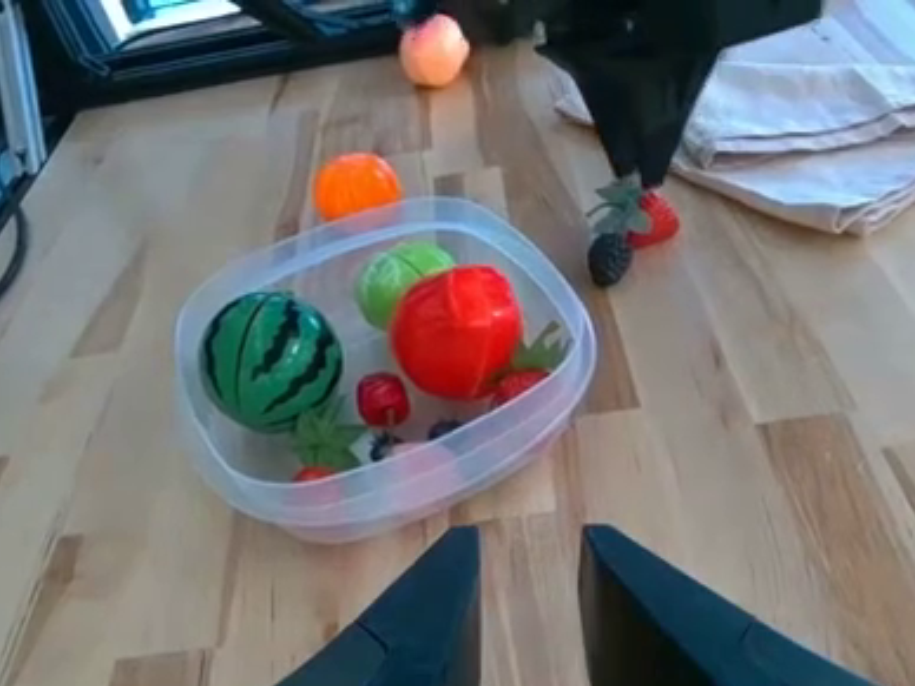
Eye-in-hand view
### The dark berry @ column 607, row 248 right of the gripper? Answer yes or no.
Yes.

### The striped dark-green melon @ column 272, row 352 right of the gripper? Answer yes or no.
No.

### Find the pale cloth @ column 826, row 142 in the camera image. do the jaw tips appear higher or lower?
The jaw tips are lower in the camera image.

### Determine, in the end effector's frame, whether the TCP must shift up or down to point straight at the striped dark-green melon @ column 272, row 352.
You'd move down.

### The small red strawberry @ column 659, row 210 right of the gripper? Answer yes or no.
Yes.

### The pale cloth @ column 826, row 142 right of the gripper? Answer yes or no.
Yes.

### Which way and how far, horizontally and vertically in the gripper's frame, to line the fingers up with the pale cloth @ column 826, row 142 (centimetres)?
You'd move 19.5 centimetres right and 5.7 centimetres up.

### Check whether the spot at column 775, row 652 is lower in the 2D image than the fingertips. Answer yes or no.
Yes.

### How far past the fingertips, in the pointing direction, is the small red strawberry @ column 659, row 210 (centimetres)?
About 31.5 centimetres, forward only.

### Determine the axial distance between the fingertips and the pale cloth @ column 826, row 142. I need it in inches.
I'd say 14.8 inches.

